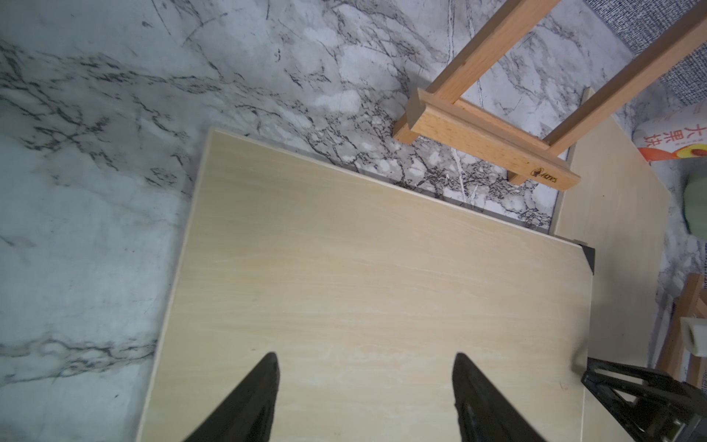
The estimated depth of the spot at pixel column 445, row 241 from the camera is 24 cm.
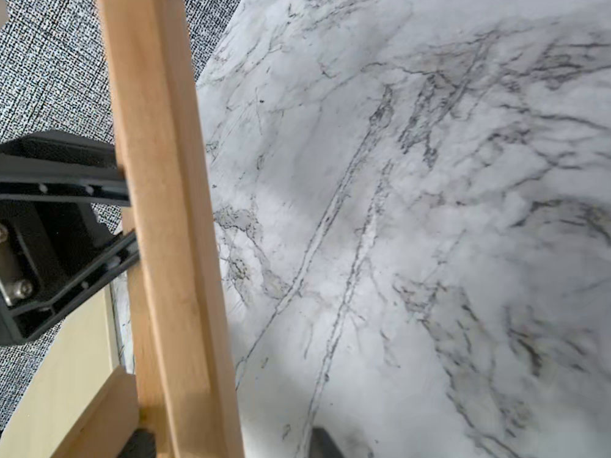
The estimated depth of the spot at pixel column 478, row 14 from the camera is 20 cm.
